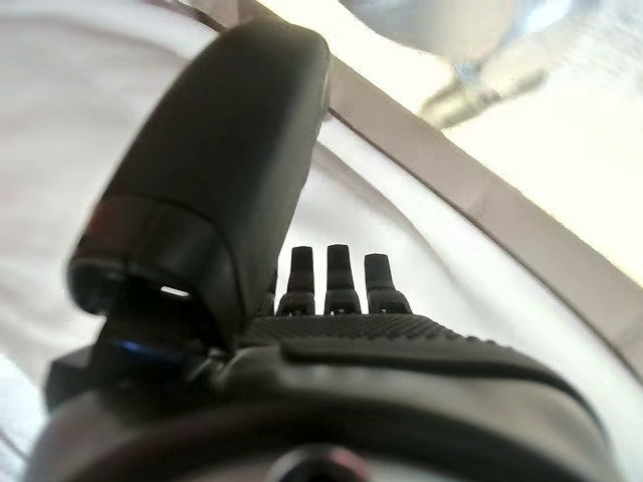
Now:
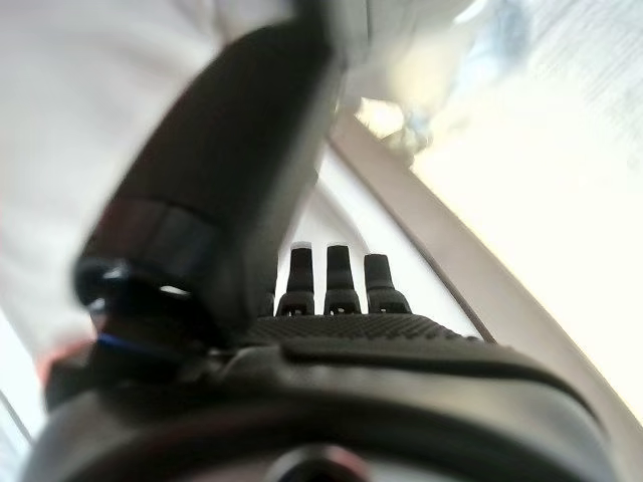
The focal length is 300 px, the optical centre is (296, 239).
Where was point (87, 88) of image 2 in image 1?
[56, 74]
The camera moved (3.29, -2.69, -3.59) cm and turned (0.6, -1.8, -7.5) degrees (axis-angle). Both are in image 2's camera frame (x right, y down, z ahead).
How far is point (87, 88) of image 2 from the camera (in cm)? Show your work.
In image 1: (56, 74)
Lens distortion: small
With the camera's turn undone = (56, 74) rotated by (-0.6, 1.8, 7.5) degrees = (95, 53)
Parallax in y = 53 − 88 = -35 px
Pixels from centre = 53 − 239 = -186 px
Depth = (focal length × move down − pixels from centre × move ahead) ÷ parallax = (300 × (-2.69) − (-186) × (-3.59)) ÷ (-35) = (-807 − 667.74) ÷ (-35) = -1474.74 ÷ (-35) = 42.1 cm
